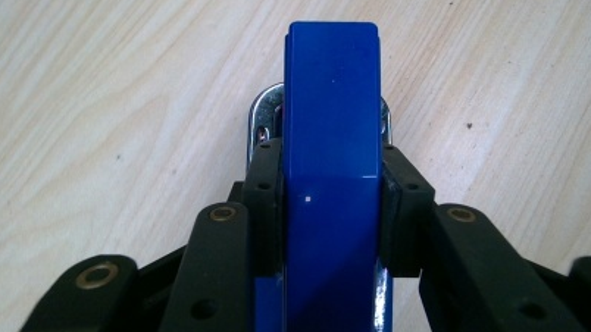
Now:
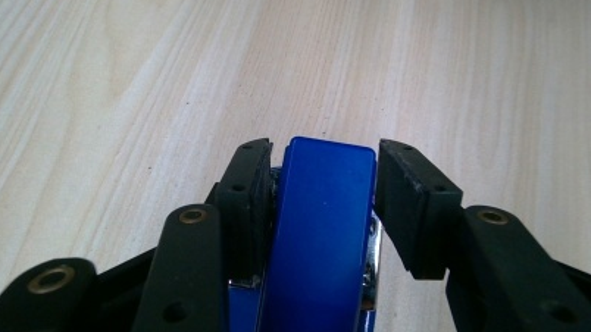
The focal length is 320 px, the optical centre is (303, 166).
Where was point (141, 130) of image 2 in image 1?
out of view
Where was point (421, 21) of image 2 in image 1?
out of view
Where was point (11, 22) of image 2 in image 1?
out of view
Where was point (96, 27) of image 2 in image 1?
out of view
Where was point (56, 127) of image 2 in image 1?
out of view
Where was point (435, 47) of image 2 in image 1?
out of view
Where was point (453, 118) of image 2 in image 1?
out of view
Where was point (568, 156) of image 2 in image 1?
out of view
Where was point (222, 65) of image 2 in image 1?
out of view
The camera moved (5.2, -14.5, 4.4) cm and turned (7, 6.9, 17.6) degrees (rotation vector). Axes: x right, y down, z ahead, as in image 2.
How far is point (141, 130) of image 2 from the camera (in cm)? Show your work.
In image 1: out of view, so can't triangulate
Estimated depth ≈ 14.7 cm
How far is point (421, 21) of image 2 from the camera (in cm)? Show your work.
In image 1: out of view, so can't triangulate
Estimated depth ≈ 17.2 cm
